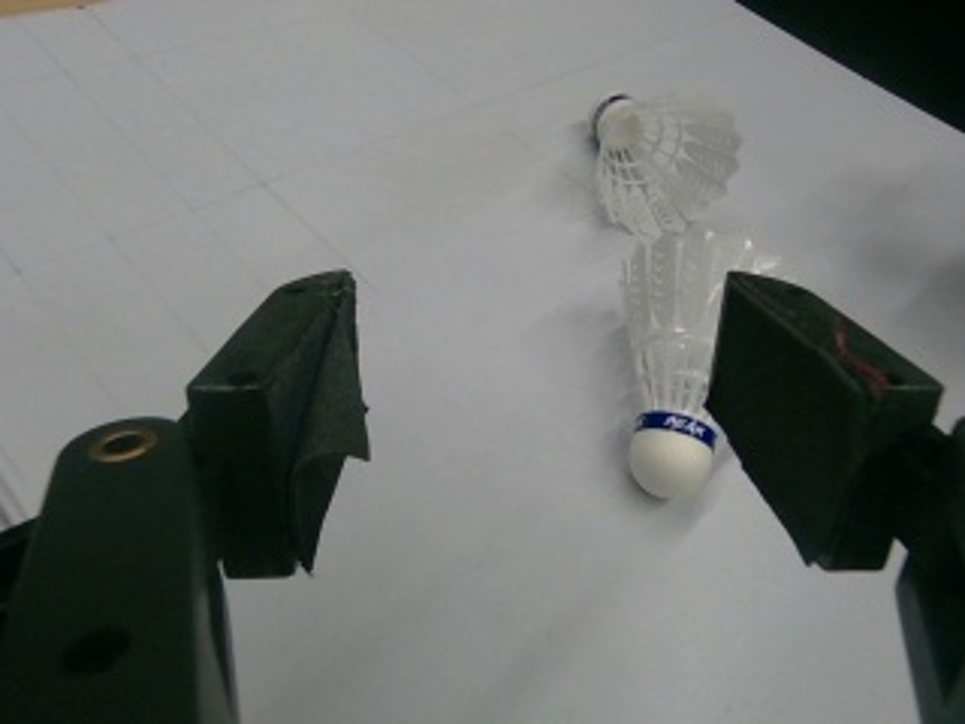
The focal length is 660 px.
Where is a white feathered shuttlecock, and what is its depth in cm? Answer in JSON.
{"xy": [680, 263], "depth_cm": 20.9}
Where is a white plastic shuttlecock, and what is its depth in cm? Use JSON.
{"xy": [670, 140], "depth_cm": 29.1}
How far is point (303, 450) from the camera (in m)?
0.08
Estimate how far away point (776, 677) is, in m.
0.18
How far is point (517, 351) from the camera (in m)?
0.24
